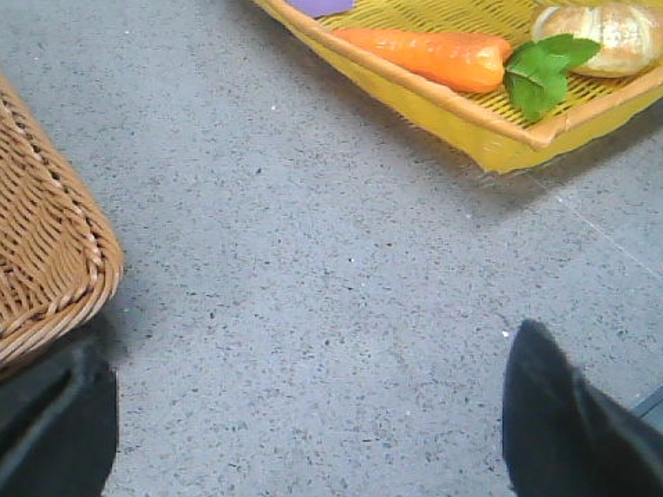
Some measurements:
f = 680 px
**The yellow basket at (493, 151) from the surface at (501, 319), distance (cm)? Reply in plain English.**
Roughly 9.6 centimeters in a straight line.

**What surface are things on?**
A speckled grey surface.

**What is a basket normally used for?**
It is used for holding or carrying things.

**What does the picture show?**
A brown wicker basket and a yellow basket holding a carrot, some green leaves and a pale, rounded food-like item sit on a speckled grey surface, with dark gripper fingers at the bottom.

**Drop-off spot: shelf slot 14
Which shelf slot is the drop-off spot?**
The drop-off spot is shelf slot 14.

